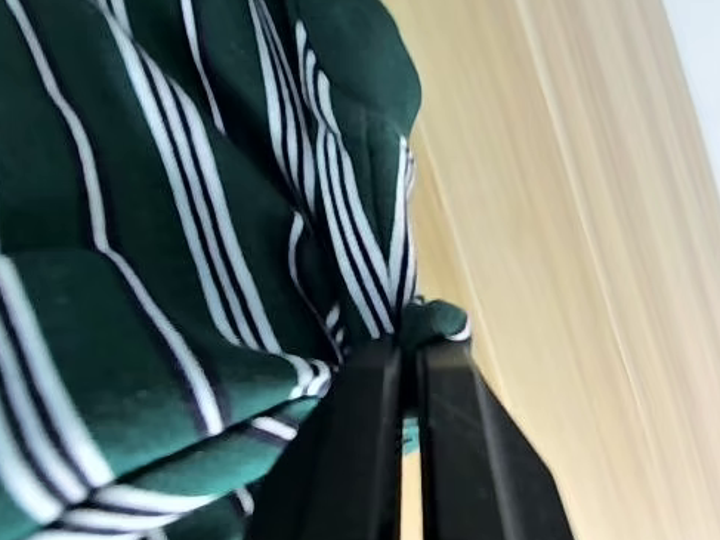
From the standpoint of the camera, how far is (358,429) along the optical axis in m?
0.06

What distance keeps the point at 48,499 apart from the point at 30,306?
0.115 ft

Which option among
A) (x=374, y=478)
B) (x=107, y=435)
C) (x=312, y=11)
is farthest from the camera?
(x=312, y=11)

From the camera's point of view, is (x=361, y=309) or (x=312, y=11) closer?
(x=361, y=309)

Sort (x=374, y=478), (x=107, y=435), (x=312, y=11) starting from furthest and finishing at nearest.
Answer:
(x=312, y=11) → (x=107, y=435) → (x=374, y=478)

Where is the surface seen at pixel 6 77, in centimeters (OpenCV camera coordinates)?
(-7.9, -4.3, 10.7)

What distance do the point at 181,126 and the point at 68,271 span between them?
0.05 metres

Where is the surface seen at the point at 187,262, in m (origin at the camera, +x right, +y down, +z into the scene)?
(-0.039, -0.002, 0.104)

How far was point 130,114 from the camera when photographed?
115 millimetres

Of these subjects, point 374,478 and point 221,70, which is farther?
point 221,70

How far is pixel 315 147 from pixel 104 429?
0.271 ft

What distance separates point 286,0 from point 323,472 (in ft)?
0.45

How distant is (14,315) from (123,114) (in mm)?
56

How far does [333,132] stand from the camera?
123mm

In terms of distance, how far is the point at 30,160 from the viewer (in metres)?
0.10

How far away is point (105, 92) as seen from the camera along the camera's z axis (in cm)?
11.6

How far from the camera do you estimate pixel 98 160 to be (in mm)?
109

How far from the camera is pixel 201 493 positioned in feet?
0.26

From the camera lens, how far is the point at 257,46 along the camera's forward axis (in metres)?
0.13

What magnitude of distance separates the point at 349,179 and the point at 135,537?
0.291 feet

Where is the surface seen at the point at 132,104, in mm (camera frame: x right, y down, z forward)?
(-56, -40, 116)

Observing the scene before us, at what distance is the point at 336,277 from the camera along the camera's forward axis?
10.9cm

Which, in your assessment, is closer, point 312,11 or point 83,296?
point 83,296
